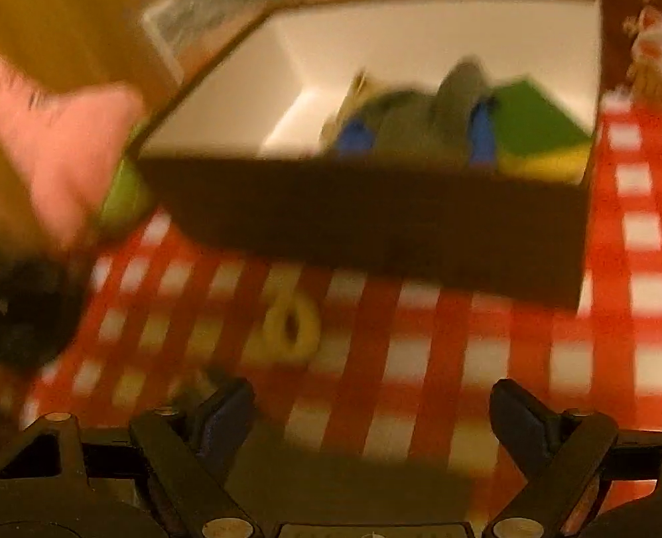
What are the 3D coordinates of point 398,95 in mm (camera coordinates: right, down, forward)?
(58, -151, 412)

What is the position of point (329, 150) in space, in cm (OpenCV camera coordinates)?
(-0.2, -9.6, 39.6)

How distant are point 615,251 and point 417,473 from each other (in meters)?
0.20

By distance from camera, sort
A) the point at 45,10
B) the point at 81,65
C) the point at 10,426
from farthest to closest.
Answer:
1. the point at 81,65
2. the point at 45,10
3. the point at 10,426

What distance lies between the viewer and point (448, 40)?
42.4 cm

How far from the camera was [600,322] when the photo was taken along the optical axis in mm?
276

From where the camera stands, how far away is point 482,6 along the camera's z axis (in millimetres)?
378

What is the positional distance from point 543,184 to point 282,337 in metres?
0.21

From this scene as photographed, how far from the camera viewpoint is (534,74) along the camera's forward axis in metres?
0.41

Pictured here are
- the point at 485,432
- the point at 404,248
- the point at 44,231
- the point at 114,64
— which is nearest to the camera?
the point at 485,432

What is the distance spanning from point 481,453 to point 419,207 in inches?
5.62

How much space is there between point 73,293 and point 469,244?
36.9 centimetres

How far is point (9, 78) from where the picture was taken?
0.42m

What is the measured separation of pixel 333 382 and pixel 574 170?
227 mm

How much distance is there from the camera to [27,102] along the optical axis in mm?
428

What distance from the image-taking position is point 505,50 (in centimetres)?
40.4

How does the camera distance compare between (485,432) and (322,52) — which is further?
(322,52)

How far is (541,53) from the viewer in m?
0.39

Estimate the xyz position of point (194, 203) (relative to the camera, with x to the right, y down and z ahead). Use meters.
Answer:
(-0.107, -0.051, 0.376)

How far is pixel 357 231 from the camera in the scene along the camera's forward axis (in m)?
0.31

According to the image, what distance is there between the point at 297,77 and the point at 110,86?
269 millimetres

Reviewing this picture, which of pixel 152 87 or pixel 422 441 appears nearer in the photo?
pixel 422 441
